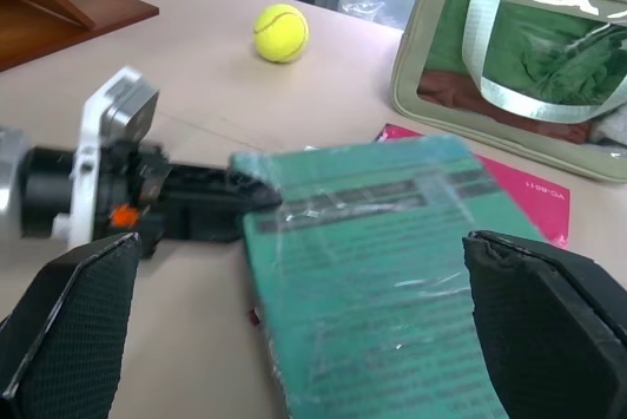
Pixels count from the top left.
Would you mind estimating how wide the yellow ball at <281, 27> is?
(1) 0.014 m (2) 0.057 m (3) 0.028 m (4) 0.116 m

(2) 0.057 m

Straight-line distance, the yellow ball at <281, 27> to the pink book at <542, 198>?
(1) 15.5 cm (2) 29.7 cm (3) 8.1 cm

(2) 29.7 cm

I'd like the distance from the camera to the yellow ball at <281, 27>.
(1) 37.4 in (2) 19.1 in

(2) 19.1 in

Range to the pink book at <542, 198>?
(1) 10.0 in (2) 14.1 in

(2) 14.1 in

